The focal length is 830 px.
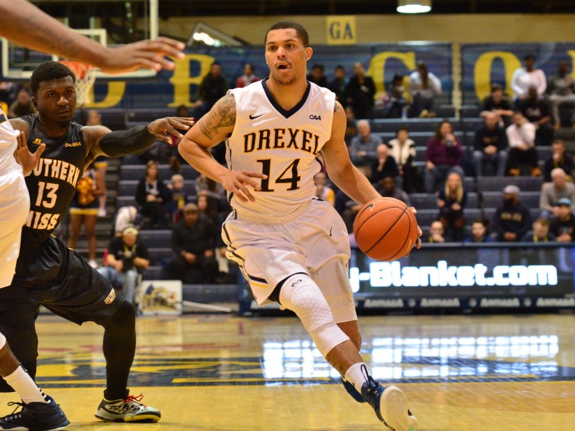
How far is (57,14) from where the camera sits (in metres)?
16.4

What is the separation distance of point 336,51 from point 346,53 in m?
0.24

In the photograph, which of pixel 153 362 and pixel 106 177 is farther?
pixel 106 177

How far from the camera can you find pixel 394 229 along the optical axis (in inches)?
199

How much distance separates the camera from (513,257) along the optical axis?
13930 mm

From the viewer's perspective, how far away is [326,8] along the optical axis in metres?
25.7

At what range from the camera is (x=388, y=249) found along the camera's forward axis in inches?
200

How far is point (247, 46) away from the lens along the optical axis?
20.0 metres

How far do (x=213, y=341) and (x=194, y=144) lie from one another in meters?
4.91

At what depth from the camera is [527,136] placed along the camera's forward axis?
18.2 metres

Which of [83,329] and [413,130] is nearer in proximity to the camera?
[83,329]

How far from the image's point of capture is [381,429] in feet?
15.1

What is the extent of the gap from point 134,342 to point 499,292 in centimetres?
972

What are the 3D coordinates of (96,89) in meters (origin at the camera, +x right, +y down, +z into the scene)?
(-4.65, -3.07, 20.06)

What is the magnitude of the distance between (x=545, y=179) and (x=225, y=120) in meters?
13.7

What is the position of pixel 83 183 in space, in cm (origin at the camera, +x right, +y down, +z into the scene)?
(-378, -59, 1523)

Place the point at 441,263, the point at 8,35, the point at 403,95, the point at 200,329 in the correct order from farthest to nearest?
the point at 403,95 > the point at 441,263 > the point at 200,329 > the point at 8,35

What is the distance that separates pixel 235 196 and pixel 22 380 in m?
1.61

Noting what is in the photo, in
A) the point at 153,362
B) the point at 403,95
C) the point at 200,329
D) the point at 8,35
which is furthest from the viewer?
the point at 403,95

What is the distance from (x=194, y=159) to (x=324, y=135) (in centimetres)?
81

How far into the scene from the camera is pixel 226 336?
10136 mm

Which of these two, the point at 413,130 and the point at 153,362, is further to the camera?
the point at 413,130

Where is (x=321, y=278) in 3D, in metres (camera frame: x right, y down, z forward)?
(0.20, 0.38, 4.94)
